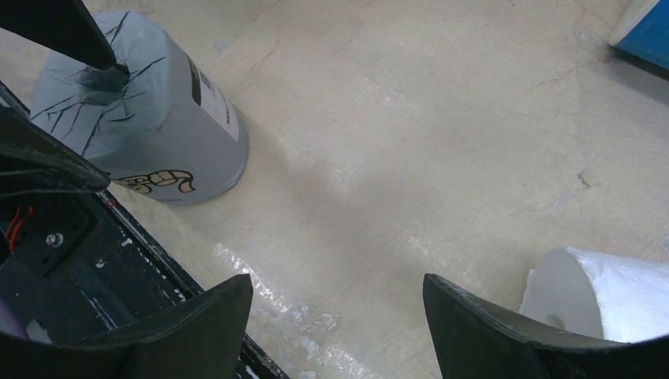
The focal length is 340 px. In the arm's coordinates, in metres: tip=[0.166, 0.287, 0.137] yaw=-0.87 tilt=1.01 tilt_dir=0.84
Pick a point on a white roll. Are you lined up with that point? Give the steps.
White roll: pixel (596, 292)
Going straight down, the gripper lands at: (371, 280)
Gap right in the image ≈ 0.111 m
Gap up in the image ≈ -0.008 m
Image right, in the arm's axes = (cos(yaw), sin(yaw)) = (cos(-0.87), sin(-0.87)) = (0.645, -0.764)
Image up, in the arm's axes = (-sin(yaw), cos(yaw)) = (0.764, 0.645)
Move = gap right × image right + gap up × image up = 0.111 × (0.645, -0.764) + (-0.008) × (0.764, 0.645) = (0.065, -0.090) m
New position = tip + move = (0.166, 0.287) + (0.065, -0.090) = (0.231, 0.197) m
Length of the move = √(0.065² + (-0.090)²) = 0.111 m
Lined up (within 0.02 m)? 0.111 ≥ 0.02, so no
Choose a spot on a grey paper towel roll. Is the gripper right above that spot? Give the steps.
Grey paper towel roll: pixel (147, 122)
Going straight down, the gripper lands at: (371, 280)
Gap right in the image ≈ -0.114 m
Gap up in the image ≈ 0.088 m
Image right, in the arm's axes = (cos(yaw), sin(yaw)) = (cos(-0.87), sin(-0.87)) = (0.645, -0.764)
Image up, in the arm's axes = (-sin(yaw), cos(yaw)) = (0.764, 0.645)
Move = gap right × image right + gap up × image up = -0.114 × (0.645, -0.764) + 0.088 × (0.764, 0.645) = (-0.006, 0.144) m
New position = tip + move = (0.166, 0.287) + (-0.006, 0.144) = (0.160, 0.431) m
Length of the move = √((-0.006)² + 0.144²) = 0.144 m
Lined up (within 0.02 m)? 0.144 ≥ 0.02, so no
